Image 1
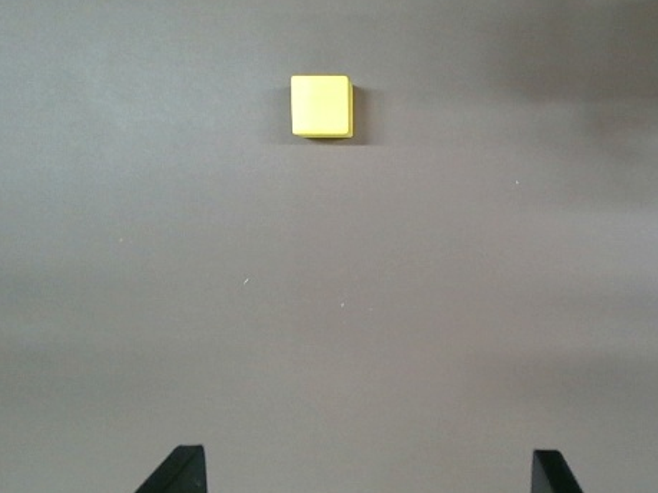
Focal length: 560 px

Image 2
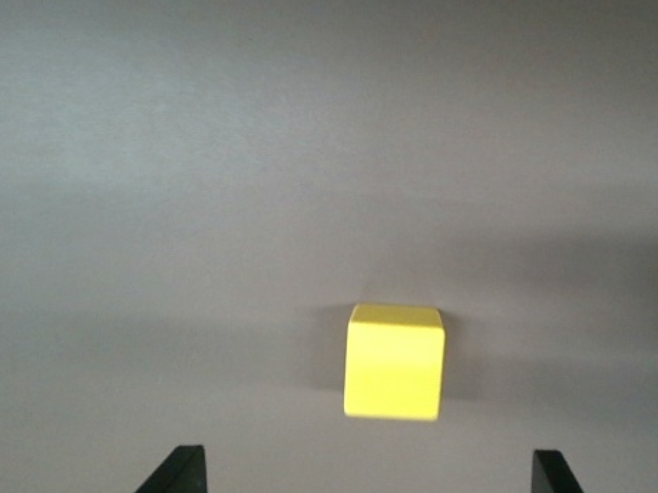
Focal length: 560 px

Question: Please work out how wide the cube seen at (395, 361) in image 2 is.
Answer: 5.0 cm

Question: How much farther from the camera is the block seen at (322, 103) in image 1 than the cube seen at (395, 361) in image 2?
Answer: 19.9 cm

